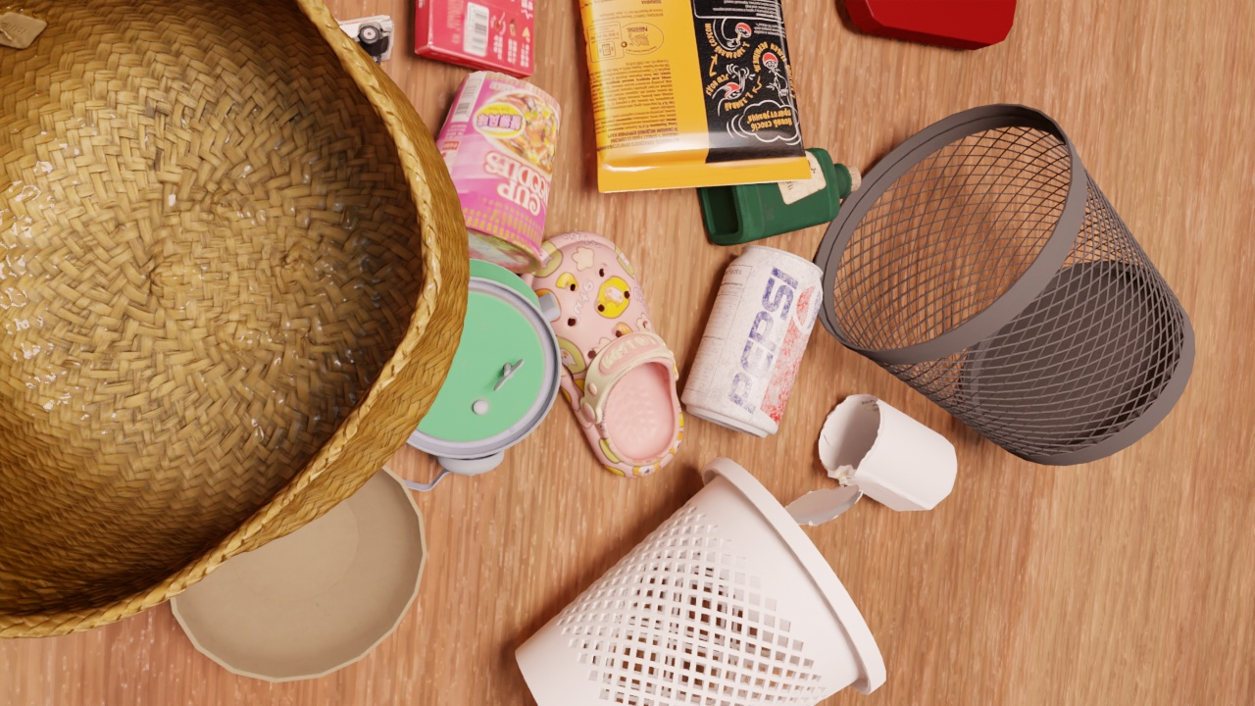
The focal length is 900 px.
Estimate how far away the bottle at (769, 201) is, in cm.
71.2
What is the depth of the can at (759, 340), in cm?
70.0
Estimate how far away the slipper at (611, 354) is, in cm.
65.1
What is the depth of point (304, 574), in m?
0.55
